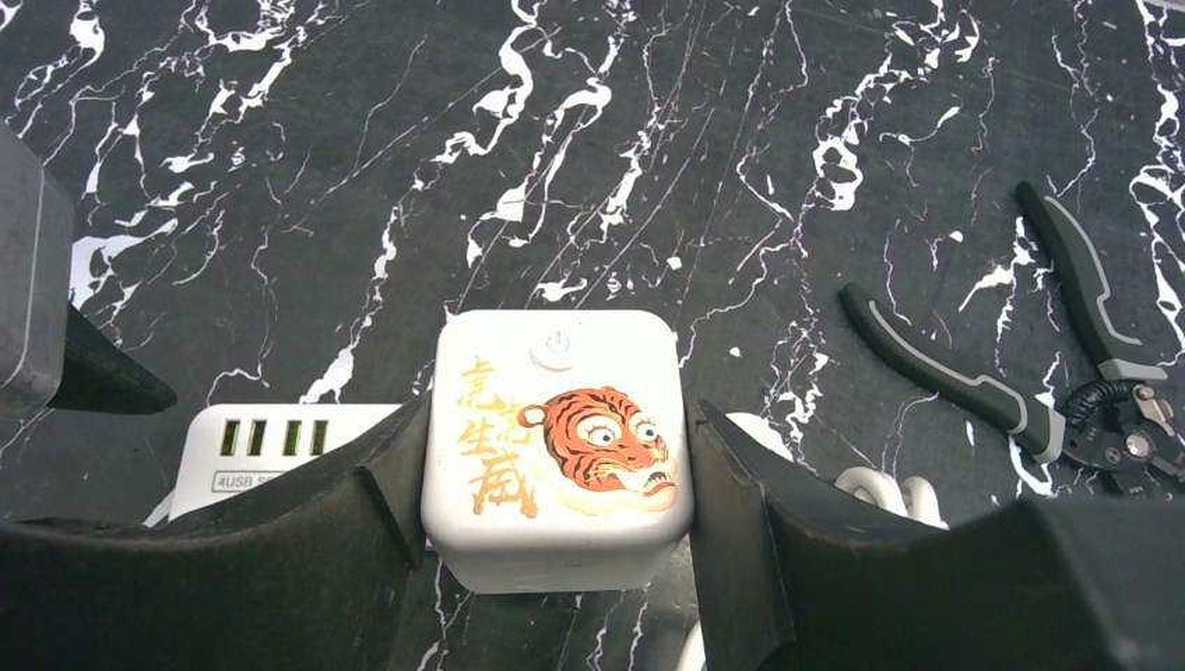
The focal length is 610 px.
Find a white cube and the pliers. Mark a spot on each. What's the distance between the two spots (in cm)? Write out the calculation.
White cube: at (556, 506), depth ≈ 12.0 cm
Pliers: at (1108, 429), depth ≈ 24.9 cm
Offset in the image plane ≈ 22.2 cm
Depth offset = 24.9 - 12.0 = 12.9 cm
Total distance = sqrt(offset in the image plane^2 + depth offset^2) = sqrt(22.2^2 + 12.9^2) = 25.7 cm
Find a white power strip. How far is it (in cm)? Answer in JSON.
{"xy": [249, 441], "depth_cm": 21.1}
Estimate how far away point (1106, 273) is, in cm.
28.0
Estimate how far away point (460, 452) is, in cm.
12.4
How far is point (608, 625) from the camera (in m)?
0.22
